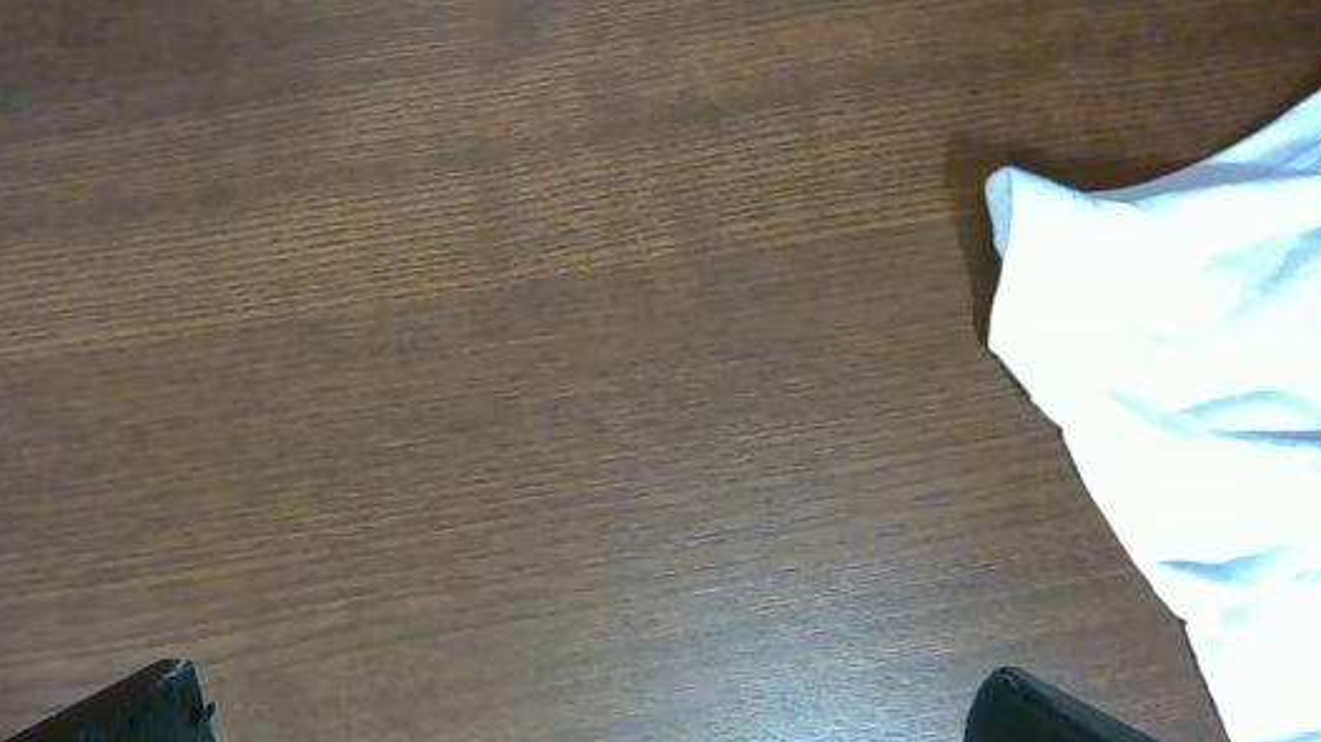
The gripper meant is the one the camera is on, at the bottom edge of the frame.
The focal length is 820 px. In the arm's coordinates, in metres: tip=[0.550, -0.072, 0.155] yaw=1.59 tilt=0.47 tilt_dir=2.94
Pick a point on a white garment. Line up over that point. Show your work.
White garment: pixel (1221, 337)
Going straight down, the gripper lands at: (532, 531)
Offset right in the picture: about 0.233 m
Offset up in the picture: about 0.065 m
Picture right, in the arm's axes = (cos(yaw), sin(yaw)) = (cos(1.59), sin(1.59)) = (-0.019, 1.000)
Picture up, in the arm's axes = (-sin(yaw), cos(yaw)) = (-1.000, -0.019)
Move = offset right * picture right + offset up * picture up = 0.233 * (-0.019, 1.000) + 0.065 * (-1.000, -0.019) = (-0.069, 0.232) m
New position = tip + move = (0.550, -0.072) + (-0.069, 0.232) = (0.481, 0.160) m
Distance to move = sqrt((-0.069)^2 + 0.232^2) = 0.242 m
Lined up before moving (within 0.02 m)? 0.242 >= 0.02, so no
